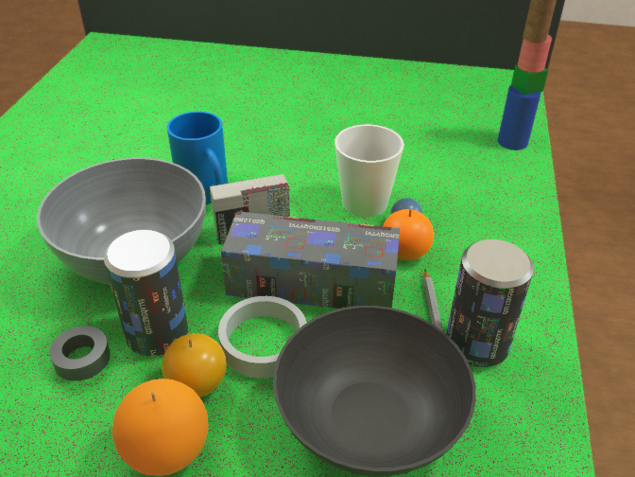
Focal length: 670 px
[request] Which is closest to the camera between the box near (248,201) and the can near (489,300)?
a: the box b: the can
[reply] b
[request] Which is closest to the camera between the point at (319,7) and the point at (375,310)?
a: the point at (319,7) b: the point at (375,310)
[reply] b
[request] Which is closest to the camera between the point at (218,140) and the point at (360,255)?
a: the point at (218,140) b: the point at (360,255)
[reply] b
[request] Which is closest to the camera between the point at (195,133) and the point at (439,309)?
a: the point at (195,133) b: the point at (439,309)
[reply] b
[request] Distance, the point at (360,255) to the box near (248,201)?
a: 42.7cm b: 10.1cm c: 26.4cm d: 16.3cm
[reply] d
[request] How far does the camera sit from the point at (98,247)?
a: 80.7cm b: 23.8cm c: 43.8cm
[reply] a
